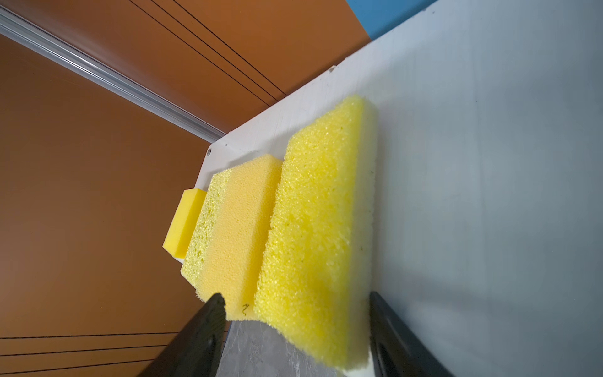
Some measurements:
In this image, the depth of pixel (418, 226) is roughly 95 millimetres.
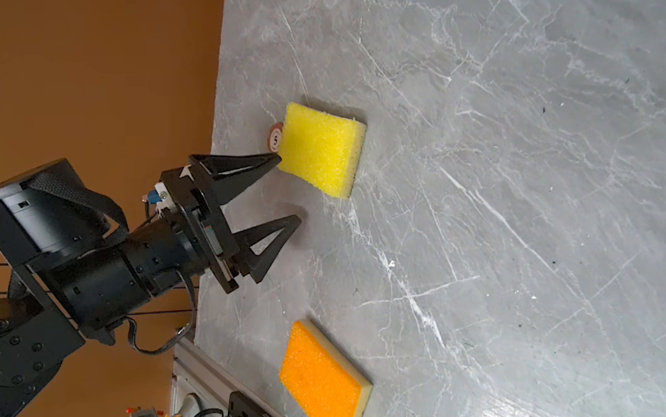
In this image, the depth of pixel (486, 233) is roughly 310 millimetres.
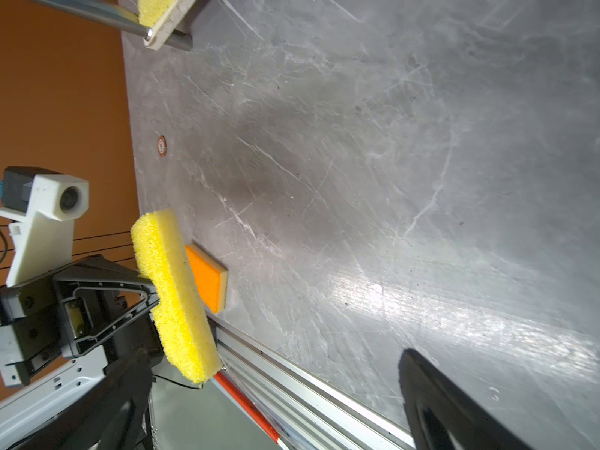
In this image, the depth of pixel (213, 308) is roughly 410 millimetres.
